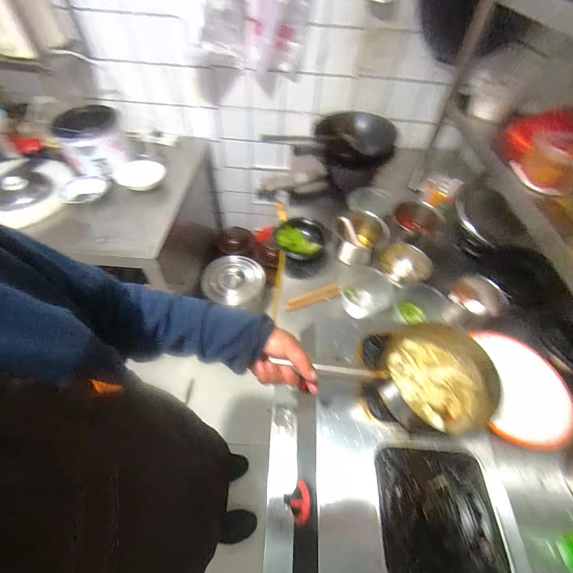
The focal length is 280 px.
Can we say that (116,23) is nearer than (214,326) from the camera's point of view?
No

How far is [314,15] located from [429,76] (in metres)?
0.50

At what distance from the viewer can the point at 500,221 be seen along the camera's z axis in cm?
91.6

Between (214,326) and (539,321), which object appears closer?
(214,326)

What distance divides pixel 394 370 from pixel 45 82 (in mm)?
1596

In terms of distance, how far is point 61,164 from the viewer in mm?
1078

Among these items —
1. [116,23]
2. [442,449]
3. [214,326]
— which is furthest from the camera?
[116,23]

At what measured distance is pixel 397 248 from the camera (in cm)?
86.1

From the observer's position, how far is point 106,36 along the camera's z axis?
3.323ft

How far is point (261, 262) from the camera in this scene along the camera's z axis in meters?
1.60

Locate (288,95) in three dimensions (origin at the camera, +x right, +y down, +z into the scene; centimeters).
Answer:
(0.9, -82.2, 119.2)

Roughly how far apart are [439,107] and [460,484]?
1273 millimetres

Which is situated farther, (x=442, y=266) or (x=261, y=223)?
(x=261, y=223)

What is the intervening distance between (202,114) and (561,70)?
4.235ft

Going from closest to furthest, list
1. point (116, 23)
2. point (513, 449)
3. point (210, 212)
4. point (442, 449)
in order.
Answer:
1. point (442, 449)
2. point (513, 449)
3. point (116, 23)
4. point (210, 212)

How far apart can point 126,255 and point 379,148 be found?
3.173 feet

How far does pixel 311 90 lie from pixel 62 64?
97.5 cm

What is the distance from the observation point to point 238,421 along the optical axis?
4.450 feet

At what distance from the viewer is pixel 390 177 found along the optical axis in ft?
3.89

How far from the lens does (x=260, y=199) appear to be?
1.60 metres

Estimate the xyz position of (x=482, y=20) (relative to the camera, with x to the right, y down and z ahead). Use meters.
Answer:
(0.572, -0.778, 0.808)

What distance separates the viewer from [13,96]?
1.13 m

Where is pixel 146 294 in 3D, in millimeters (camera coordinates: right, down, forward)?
(-199, 11, 393)
